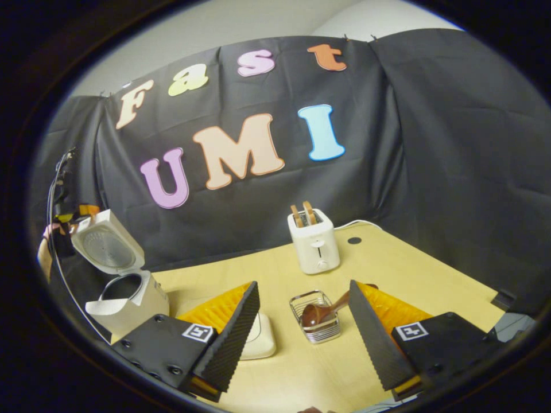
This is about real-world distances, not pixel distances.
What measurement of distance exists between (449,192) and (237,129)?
1.062 meters

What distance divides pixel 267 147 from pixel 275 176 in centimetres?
15.6

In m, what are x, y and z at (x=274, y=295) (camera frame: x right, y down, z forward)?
(-0.012, 0.289, 0.476)

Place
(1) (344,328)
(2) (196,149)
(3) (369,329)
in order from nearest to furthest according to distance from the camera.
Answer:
(3) (369,329) < (1) (344,328) < (2) (196,149)

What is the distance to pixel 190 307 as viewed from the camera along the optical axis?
18.50 inches

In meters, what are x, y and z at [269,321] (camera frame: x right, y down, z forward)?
(-0.028, 0.320, 0.372)

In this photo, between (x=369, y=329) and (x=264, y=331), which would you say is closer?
(x=369, y=329)

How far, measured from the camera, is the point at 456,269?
0.545 meters

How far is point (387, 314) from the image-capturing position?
0.251ft

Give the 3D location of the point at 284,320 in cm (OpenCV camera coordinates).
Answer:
(0.9, 31.4, 37.0)

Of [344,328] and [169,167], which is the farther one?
[169,167]

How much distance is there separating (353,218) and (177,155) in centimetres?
92.5

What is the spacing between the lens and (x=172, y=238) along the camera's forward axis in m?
0.840

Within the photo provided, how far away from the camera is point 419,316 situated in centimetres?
6.2

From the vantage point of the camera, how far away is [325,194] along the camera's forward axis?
81.9 centimetres

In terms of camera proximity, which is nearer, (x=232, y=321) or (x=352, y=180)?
(x=232, y=321)

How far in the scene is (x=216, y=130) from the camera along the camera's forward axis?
0.740 metres

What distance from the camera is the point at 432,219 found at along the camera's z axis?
2.317 feet

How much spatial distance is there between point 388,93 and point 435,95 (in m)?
0.310

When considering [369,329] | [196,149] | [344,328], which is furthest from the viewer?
[196,149]

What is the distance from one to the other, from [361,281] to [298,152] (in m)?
0.648

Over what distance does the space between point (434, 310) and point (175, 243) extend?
3.514 feet

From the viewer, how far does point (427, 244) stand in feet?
2.456
